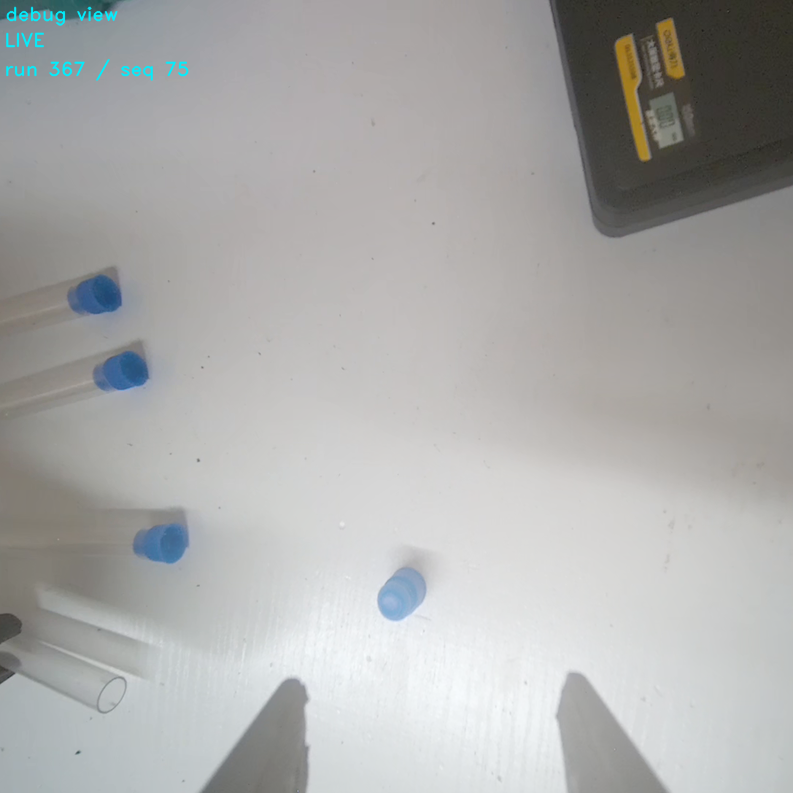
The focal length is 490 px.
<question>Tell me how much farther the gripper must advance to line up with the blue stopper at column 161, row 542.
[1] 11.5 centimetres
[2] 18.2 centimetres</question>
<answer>1</answer>
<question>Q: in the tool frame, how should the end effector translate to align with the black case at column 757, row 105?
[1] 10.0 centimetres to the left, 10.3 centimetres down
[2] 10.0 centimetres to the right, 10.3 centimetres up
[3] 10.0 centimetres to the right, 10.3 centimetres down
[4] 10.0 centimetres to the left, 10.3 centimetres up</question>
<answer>2</answer>
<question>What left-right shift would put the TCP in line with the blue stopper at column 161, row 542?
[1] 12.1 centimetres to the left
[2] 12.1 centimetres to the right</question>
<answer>1</answer>
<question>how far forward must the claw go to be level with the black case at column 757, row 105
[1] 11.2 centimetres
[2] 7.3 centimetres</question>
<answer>1</answer>
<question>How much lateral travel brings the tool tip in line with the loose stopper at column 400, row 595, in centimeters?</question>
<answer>0.9 centimetres to the left</answer>
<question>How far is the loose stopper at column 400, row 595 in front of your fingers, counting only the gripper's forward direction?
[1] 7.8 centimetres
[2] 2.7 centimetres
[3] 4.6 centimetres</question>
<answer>1</answer>
